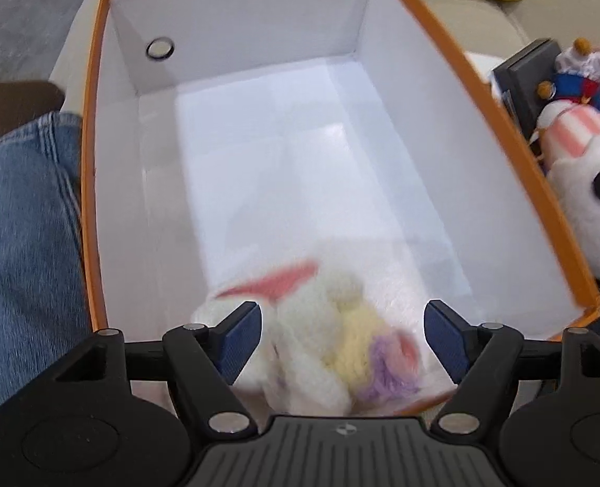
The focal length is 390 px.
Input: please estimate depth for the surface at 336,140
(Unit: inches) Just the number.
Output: 12.0
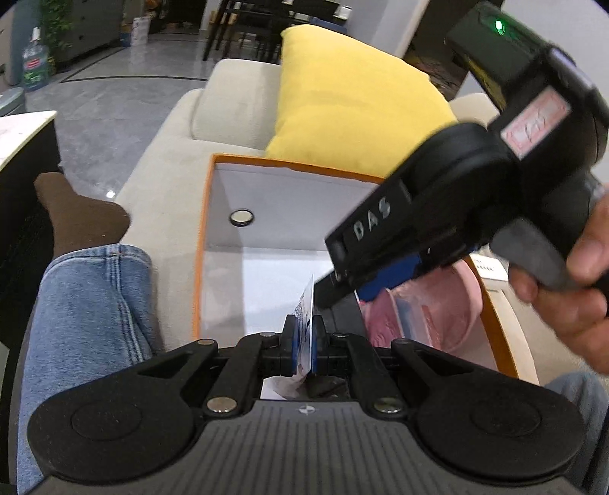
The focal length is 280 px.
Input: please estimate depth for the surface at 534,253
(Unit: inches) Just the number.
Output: 4.2
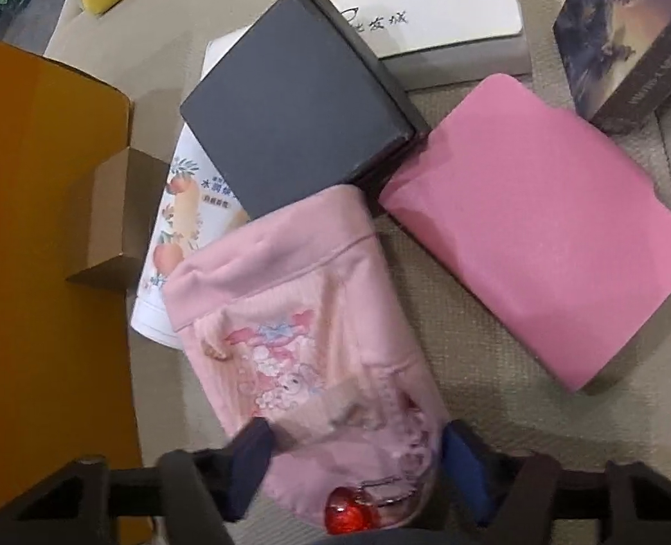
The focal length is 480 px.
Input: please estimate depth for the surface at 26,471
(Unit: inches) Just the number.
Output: 6.7
